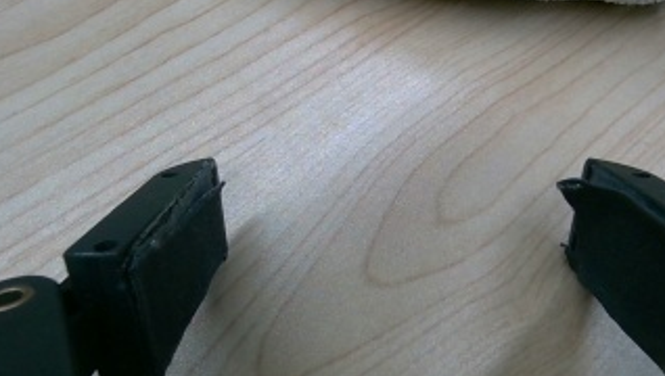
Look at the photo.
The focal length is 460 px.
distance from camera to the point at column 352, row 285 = 10 cm
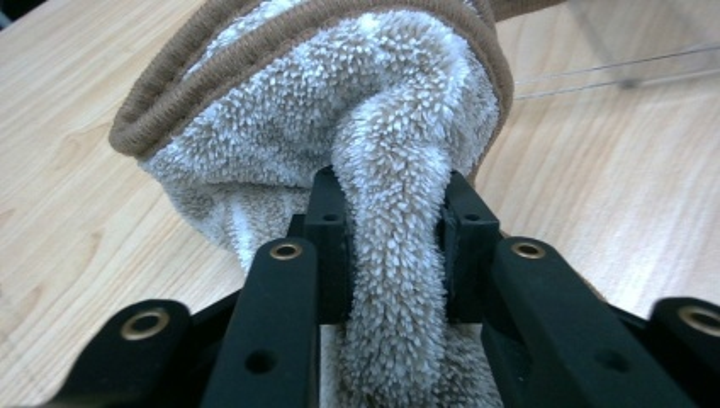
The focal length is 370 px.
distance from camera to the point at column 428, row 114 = 9 cm
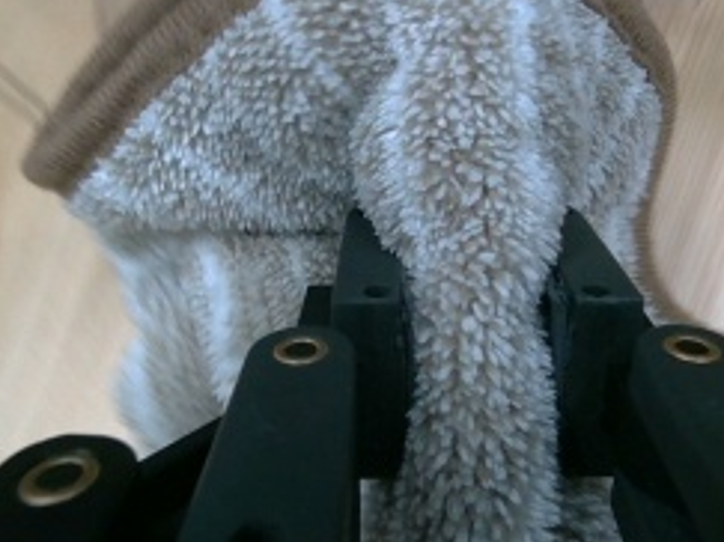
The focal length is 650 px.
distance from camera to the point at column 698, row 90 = 14 cm
